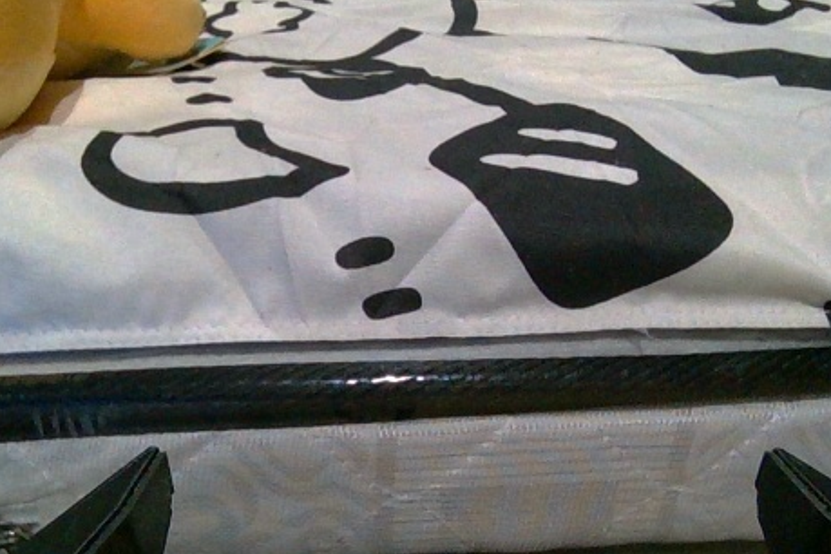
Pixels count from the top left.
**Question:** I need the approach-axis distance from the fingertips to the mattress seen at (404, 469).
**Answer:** 77 mm

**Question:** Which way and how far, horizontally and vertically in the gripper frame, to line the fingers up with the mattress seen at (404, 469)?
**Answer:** 7 mm to the left, then 69 mm down

